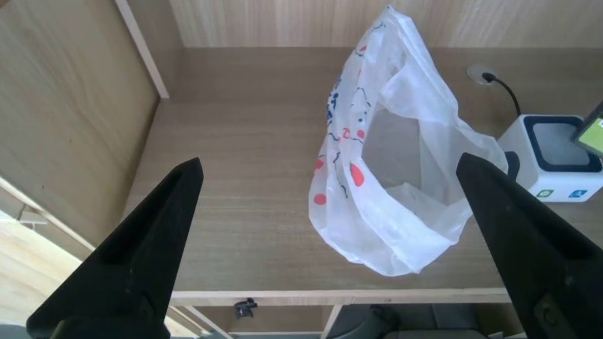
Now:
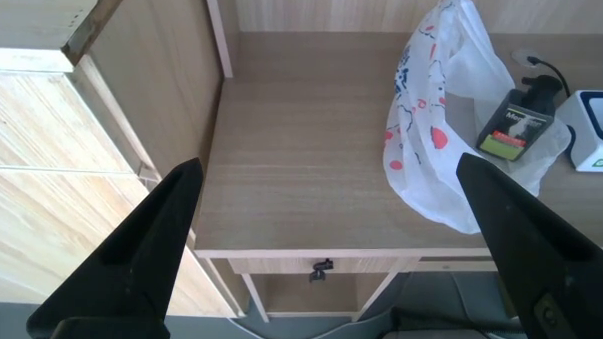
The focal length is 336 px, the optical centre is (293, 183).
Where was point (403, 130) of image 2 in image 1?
[330, 161]
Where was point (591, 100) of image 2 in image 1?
[535, 126]
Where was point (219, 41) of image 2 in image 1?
[146, 62]
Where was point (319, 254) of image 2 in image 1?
[240, 295]
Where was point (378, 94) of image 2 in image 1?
[320, 115]
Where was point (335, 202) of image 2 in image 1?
[257, 237]
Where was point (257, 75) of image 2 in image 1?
[195, 95]
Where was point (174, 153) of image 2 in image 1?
[80, 187]
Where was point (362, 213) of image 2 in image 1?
[285, 250]
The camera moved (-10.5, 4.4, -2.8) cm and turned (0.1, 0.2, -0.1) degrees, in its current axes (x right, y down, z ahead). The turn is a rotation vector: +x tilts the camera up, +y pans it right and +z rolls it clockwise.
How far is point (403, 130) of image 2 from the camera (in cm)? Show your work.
Match in image 1: (330, 161)
Lens distortion: small
With the camera's turn undone = (330, 161) rotated by (-0.1, -0.2, 0.1) degrees = (329, 162)
Shift in x = 329 - 403 = -74 px
Pixels from centre = 329 - 293 = 36 px
Depth = (focal length * move right - pixels from centre * move ahead) / shift = (336 * (-10.5) - 36 * (-2.8)) / (-74) = (-3528 - (-100.8)) / (-74) = -3427.2 / (-74) = 46.3 cm
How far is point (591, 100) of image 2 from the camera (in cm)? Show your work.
Match in image 1: (535, 126)
Lens distortion: small
With the camera's turn undone = (535, 126) rotated by (-0.1, -0.2, 0.1) degrees = (533, 127)
Shift in x = 533 - 591 = -58 px
Pixels from centre = 533 - 293 = 240 px
Depth = (focal length * move right - pixels from centre * move ahead) / shift = (336 * (-10.5) - 240 * (-2.8)) / (-58) = (-3528 - (-672)) / (-58) = -2856 / (-58) = 49.2 cm
